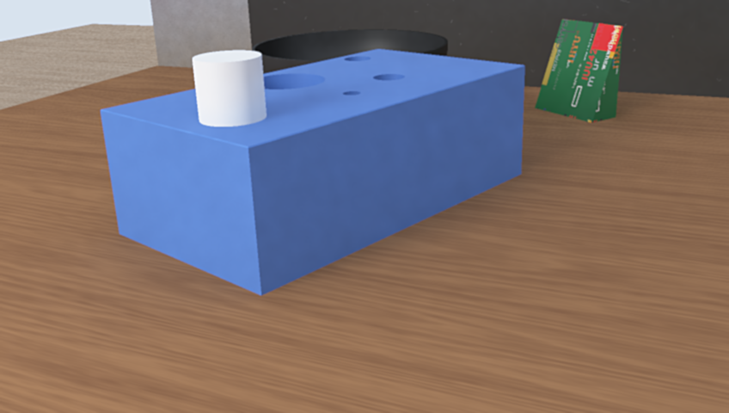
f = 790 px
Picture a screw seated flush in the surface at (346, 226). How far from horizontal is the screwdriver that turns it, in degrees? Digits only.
0

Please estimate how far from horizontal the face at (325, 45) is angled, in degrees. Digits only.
80

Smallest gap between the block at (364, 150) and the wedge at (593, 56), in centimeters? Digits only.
13

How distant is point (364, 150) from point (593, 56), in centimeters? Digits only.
28

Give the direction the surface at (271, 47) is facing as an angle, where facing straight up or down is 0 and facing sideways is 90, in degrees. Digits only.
85

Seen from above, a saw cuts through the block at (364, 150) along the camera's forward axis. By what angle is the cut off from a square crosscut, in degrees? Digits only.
47

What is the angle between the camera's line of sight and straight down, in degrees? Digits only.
70

